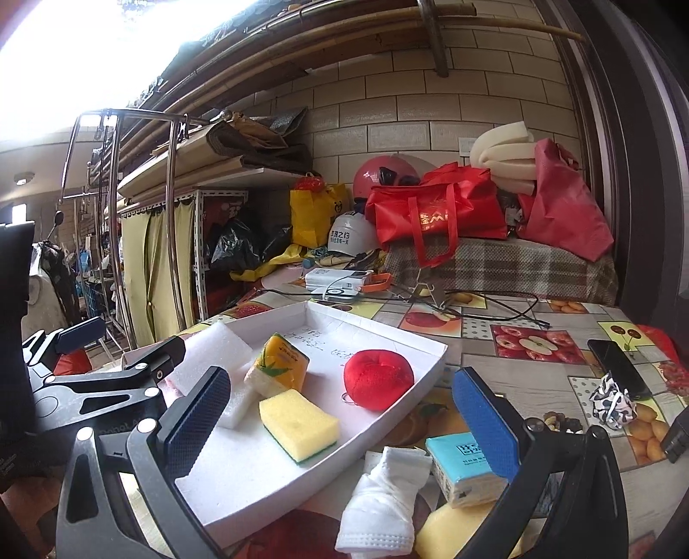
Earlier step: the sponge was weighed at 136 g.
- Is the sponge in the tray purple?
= No, it's yellow.
- What's the depth of the fruit-print tablecloth at (x=538, y=344) in this frame in inches? Leave out the unit.
= 12.8
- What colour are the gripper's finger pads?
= Blue
- Does the camera see the white box lid at (x=426, y=344) at a greater distance than pixel (x=247, y=368)? (yes/no)
= yes
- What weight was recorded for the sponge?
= 136 g
- Of the red plush apple at (x=379, y=378) and pixel (x=433, y=150), is the latter farther from the camera? (yes/no)
= yes
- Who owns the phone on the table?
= I can't tell from the photo who owns the phone.
